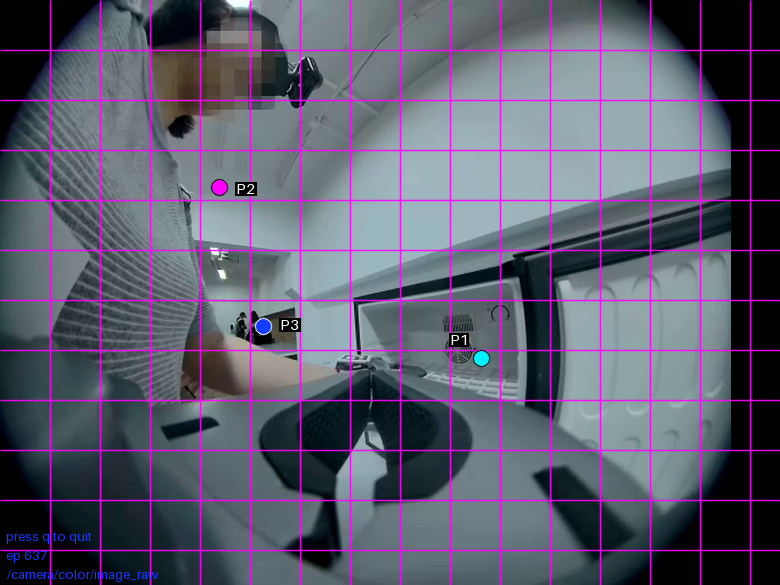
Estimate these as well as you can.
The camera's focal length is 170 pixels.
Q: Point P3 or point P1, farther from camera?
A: Point P3 lies farther out.
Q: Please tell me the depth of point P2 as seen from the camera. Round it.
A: I'd estimate 1.7 metres.
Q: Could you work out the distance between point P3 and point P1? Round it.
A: It comes to 3.7 metres.
